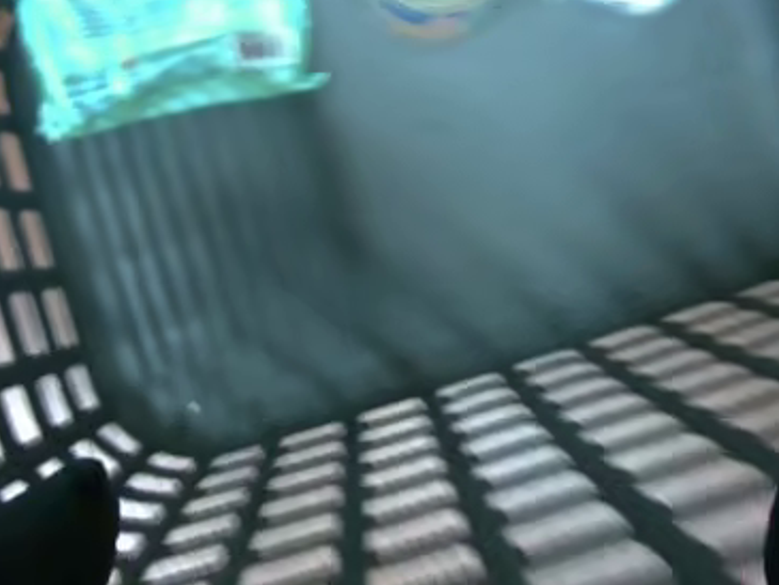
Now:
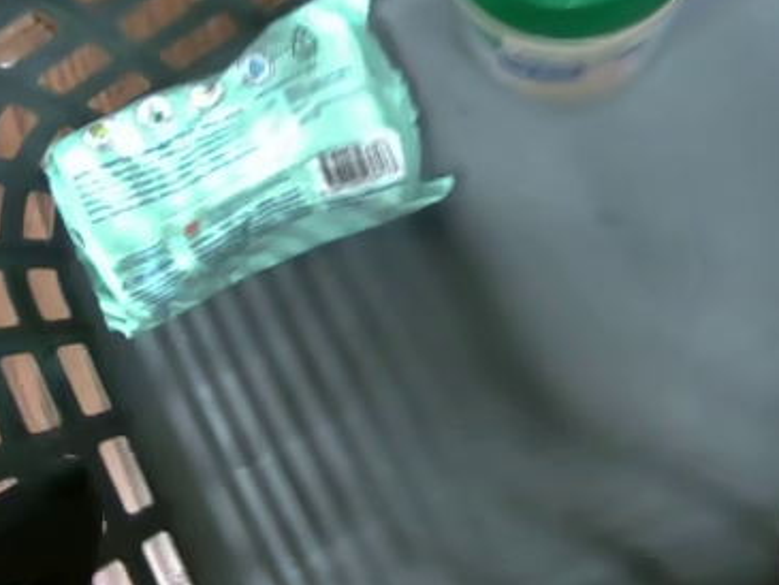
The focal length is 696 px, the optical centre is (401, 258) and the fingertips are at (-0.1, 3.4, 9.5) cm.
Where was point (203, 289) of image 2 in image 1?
[125, 114]
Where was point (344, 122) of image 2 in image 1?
[258, 15]
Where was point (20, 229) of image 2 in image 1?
out of view
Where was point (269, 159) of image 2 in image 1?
[198, 27]
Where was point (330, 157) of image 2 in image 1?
[243, 37]
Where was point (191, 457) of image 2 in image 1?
[84, 245]
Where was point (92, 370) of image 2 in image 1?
[22, 158]
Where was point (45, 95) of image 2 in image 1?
out of view
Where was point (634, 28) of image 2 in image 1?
out of view
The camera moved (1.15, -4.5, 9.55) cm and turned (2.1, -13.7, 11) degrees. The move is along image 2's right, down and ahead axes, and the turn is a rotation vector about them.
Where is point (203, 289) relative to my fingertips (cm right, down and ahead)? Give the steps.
Same point in image 1: (125, 114)
Lens distortion: small
With the camera's turn undone = (125, 114) rotated by (-2.1, 13.7, -11) degrees = (286, 185)
Disparity in y = 185 - 289 = -104 px
Pixels from centre = 185 - 258 = -73 px
Depth = (focal length * move down - pixels from centre * move ahead) / disparity = (696 * (-4.5) - (-73) * 9.55) / (-104) = (-3132 - (-697.15)) / (-104) = -2434.85 / (-104) = 23.4 cm
Right of the camera = (x - centre x) * depth / focal length = (203 - 401) * 23.4 / 696 = -6.7 cm
Down from the camera = (y - centre y) * depth / focal length = (289 - 258) * 23.4 / 696 = 1.0 cm
From the fingertips = (right, down, depth) - fingertips = (-6.7, 1.0, 23.4) - (-0.1, 3.4, 9.5) = (-6.6, -2.4, 13.9) cm
Between the fingers? no
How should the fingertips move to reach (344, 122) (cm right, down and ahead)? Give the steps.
Same point in image 1: (258, 15)
Lens distortion: small
With the camera's turn undone = (258, 15) rotated by (-2.1, 13.7, -11) degrees = (387, 64)
Disparity in y = 64 - 122 = -58 px
Pixels from centre = 64 - 258 = -194 px
Depth = (focal length * move down - pixels from centre * move ahead) / disparity = (696 * (-4.5) - (-194) * 9.55) / (-58) = (-3132 - (-1852.7)) / (-58) = -1279.3 / (-58) = 22.1 cm
Right of the camera = (x - centre x) * depth / focal length = (344 - 401) * 22.1 / 696 = -1.8 cm
Down from the camera = (y - centre y) * depth / focal length = (122 - 258) * 22.1 / 696 = -4.3 cm
From the fingertips = (right, down, depth) - fingertips = (-1.8, -4.3, 22.1) - (-0.1, 3.4, 9.5) = (-1.7, -7.7, 12.6) cm
Between the fingers? no
